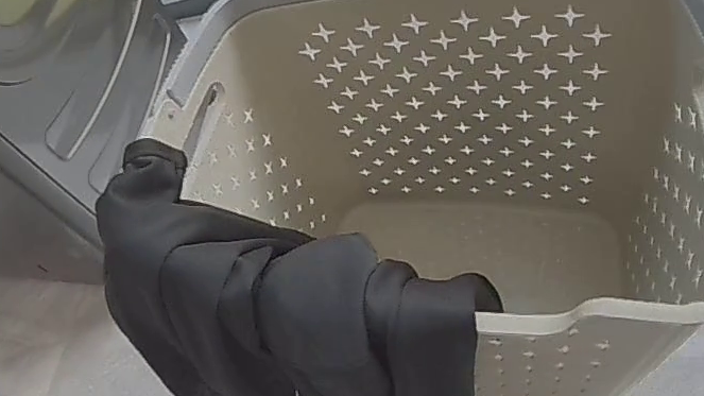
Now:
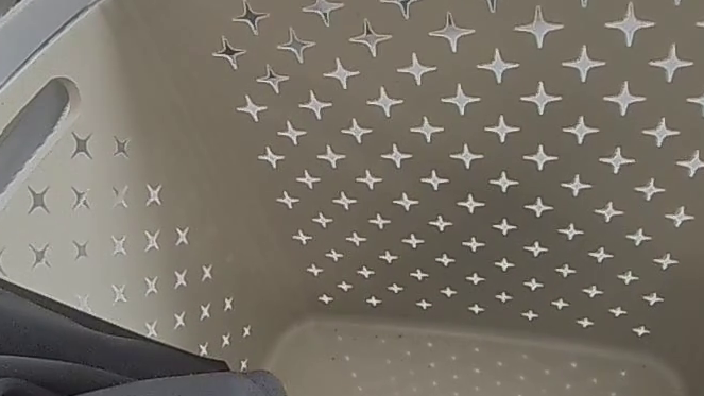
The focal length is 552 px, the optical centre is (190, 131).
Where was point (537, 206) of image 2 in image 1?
[503, 127]
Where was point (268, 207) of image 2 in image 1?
[334, 137]
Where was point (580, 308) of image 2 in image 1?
[541, 187]
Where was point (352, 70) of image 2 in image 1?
[386, 59]
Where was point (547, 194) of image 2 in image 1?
[508, 121]
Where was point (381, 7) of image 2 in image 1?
[402, 28]
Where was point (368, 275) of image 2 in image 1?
[401, 173]
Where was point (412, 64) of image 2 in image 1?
[422, 55]
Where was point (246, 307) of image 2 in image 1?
[323, 202]
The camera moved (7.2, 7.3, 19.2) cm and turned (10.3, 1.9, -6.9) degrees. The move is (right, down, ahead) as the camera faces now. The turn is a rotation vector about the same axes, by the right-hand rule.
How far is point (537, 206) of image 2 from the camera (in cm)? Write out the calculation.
Match in image 1: (503, 127)
Lens distortion: too large to triangulate
Depth ≈ 28.1 cm
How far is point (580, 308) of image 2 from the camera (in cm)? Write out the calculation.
Match in image 1: (541, 187)
Lens distortion: too large to triangulate
Depth ≈ 31.9 cm
